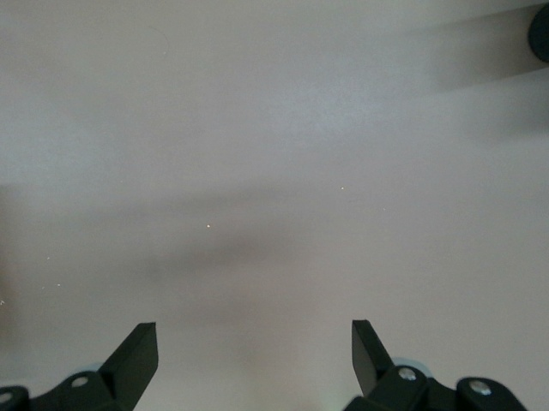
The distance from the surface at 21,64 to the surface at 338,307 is 70 cm.
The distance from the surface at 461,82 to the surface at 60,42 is 67 cm.
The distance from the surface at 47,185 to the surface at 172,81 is 30 cm.
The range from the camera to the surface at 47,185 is 59 cm.
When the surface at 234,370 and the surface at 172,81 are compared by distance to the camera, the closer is the surface at 172,81.
